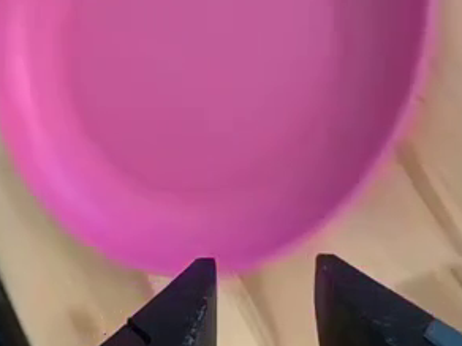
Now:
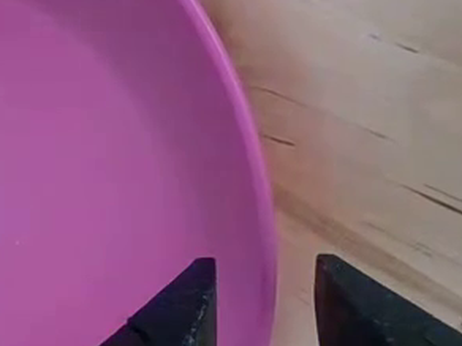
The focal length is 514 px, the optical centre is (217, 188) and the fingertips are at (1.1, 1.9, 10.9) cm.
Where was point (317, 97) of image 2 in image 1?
[456, 78]
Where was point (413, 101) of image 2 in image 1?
out of view
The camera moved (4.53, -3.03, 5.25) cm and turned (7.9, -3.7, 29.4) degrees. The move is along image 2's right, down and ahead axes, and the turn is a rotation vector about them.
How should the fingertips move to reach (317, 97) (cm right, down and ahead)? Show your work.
Match in image 1: (456, 78)
Lens distortion: small
Corrected for the turn = (456, 78) rotated by (-7.9, 3.7, -29.4) degrees = (419, 36)
Disparity in x = 419 - 317 = 102 px
Pixels from centre = 419 - 217 = 202 px
Depth = (focal length · move right - pixels from centre · move ahead) / disparity = (514 · 4.53 - 202 · 5.25) / 102 = (2328.42 - 1060.5) / 102 = 1267.92 / 102 = 12.4 cm
Right of the camera = (x - centre x) · depth / focal length = (317 - 217) · 12.4 / 514 = 2.4 cm
Down from the camera = (y - centre y) · depth / focal length = (97 - 188) · 12.4 / 514 = -2.2 cm
From the fingertips = (right, down, depth) - fingertips = (2.4, -2.2, 12.4) - (1.1, 1.9, 10.9) = (1.3, -4.1, 1.5) cm
Between the fingers? no
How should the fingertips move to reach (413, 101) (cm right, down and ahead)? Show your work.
Match in image 1: out of view, so can't triangulate
Estimated depth ≈ 11.2 cm
Right of the camera = (x - centre x) · depth / focal length = (413 - 217) · 11.2 / 514 = 4.3 cm
Down from the camera = (y - centre y) · depth / focal length = (101 - 188) · 11.2 / 514 = -1.9 cm
From the fingertips = (right, down, depth) - fingertips = (4.3, -1.9, 11.2) - (1.1, 1.9, 10.9) = (3.2, -3.8, 0.3) cm
Between the fingers? no
